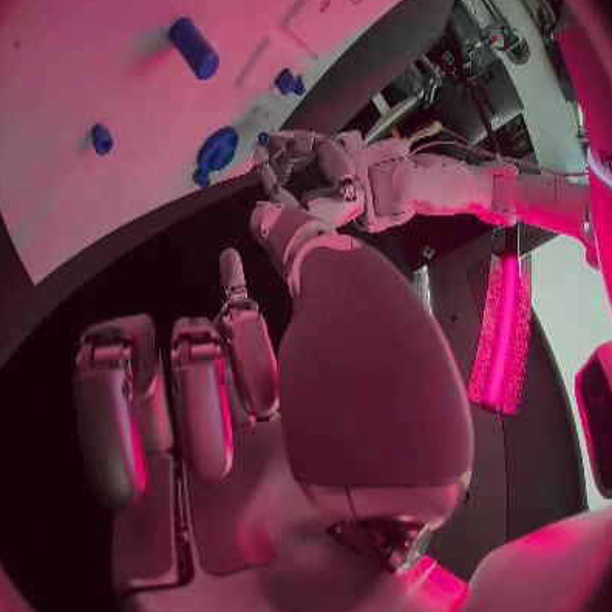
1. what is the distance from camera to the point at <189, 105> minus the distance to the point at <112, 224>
-0.027 m, approximately.
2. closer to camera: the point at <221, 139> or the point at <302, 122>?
Looks like the point at <221, 139>.
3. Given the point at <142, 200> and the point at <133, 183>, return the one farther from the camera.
The point at <142, 200> is the more distant one.
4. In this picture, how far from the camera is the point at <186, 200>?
It's 0.286 m away.
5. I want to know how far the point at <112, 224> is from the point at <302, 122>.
Somewhere around 0.388 m.
